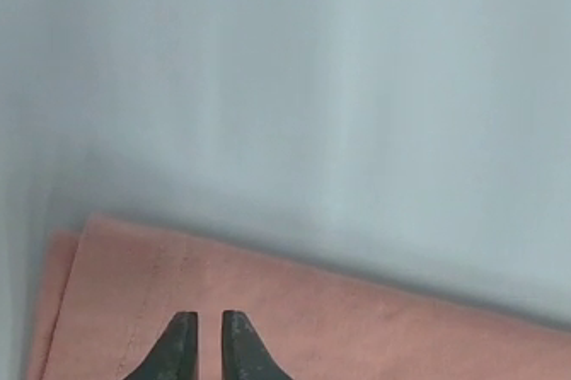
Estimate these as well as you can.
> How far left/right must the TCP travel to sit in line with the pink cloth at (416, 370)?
Maybe 2.4 inches to the right.
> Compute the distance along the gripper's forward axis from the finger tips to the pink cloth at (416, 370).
It's 0.4 inches.
